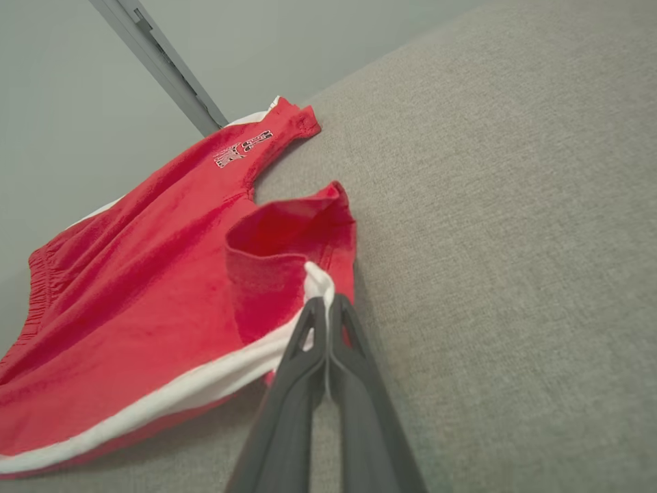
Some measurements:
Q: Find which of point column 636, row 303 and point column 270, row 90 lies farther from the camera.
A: Point column 270, row 90.
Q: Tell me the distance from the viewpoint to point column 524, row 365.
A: 11.8 cm.
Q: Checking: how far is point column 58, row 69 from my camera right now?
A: 61.3 cm.
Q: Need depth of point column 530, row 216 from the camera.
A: 15.6 cm.
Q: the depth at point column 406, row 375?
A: 13.4 cm.
